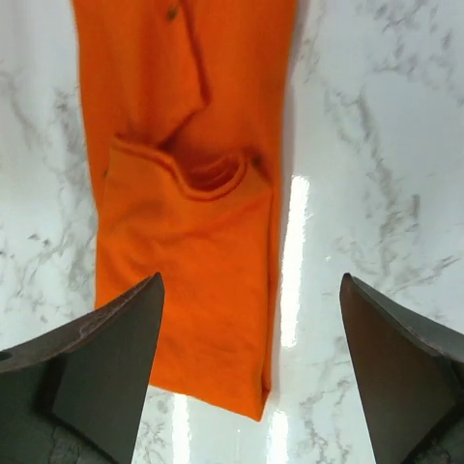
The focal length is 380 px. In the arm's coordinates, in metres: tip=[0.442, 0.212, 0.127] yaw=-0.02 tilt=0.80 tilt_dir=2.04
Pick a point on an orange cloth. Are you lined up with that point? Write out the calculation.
Orange cloth: at (183, 77)
Going straight down, the gripper lands at: (327, 235)
Gap right in the image ≈ -0.096 m
Gap up in the image ≈ 0.105 m
Image right, in the arm's axes = (cos(yaw), sin(yaw)) = (cos(-0.02), sin(-0.02)) = (1.000, -0.020)
Image up, in the arm's axes = (-sin(yaw), cos(yaw)) = (0.020, 1.000)
Move = gap right * image right + gap up * image up = -0.096 * (1.000, -0.020) + 0.105 * (0.020, 1.000) = (-0.094, 0.107) m
Target = tip + move = (0.442, 0.212) + (-0.094, 0.107) = (0.348, 0.319) m
Distance to move = sqrt((-0.094)^2 + 0.107^2) = 0.142 m
Lined up (within 0.02 m)? 0.142 >= 0.02, so no
